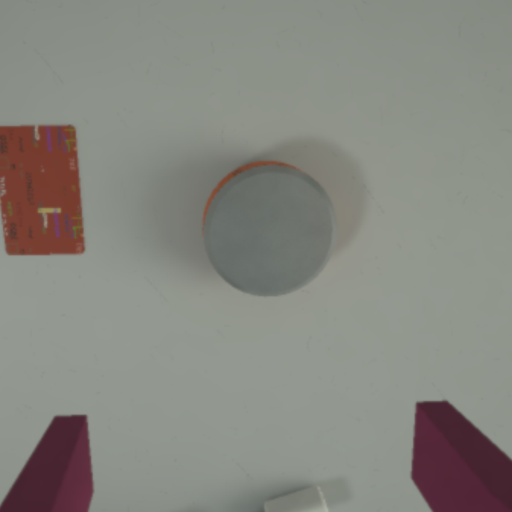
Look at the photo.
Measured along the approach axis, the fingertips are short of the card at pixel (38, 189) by 293 millimeters.
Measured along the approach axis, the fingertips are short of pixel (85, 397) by 300 millimeters.
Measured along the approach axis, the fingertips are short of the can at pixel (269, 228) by 258 millimeters.
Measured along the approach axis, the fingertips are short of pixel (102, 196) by 293 millimeters.
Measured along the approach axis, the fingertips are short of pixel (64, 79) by 290 millimeters.
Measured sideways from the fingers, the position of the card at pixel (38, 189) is 113 millimeters left.
